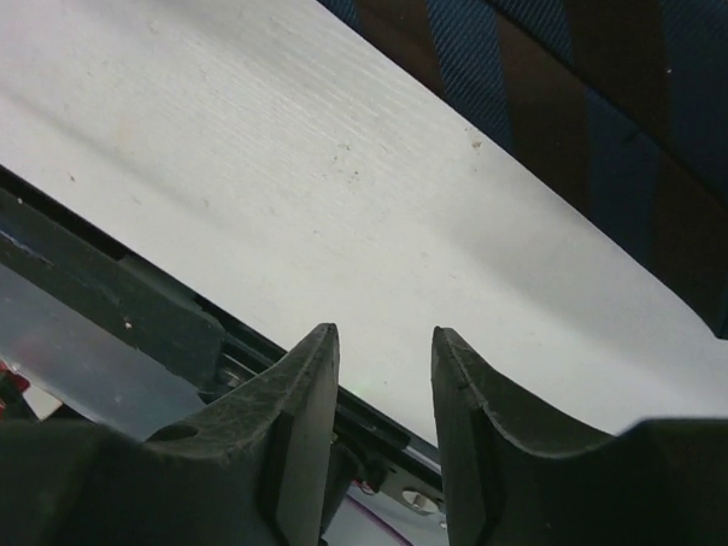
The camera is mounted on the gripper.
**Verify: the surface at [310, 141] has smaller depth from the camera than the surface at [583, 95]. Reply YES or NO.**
NO

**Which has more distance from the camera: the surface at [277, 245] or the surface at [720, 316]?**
surface at [277, 245]

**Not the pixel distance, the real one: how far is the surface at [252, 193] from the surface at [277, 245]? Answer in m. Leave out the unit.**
0.031

